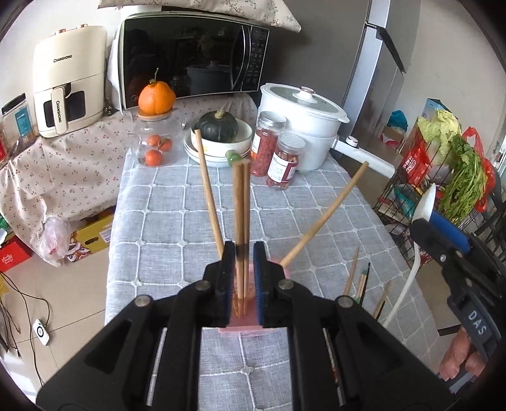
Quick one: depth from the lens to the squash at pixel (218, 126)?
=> 16.4 inches
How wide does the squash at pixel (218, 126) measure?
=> 4.0 inches
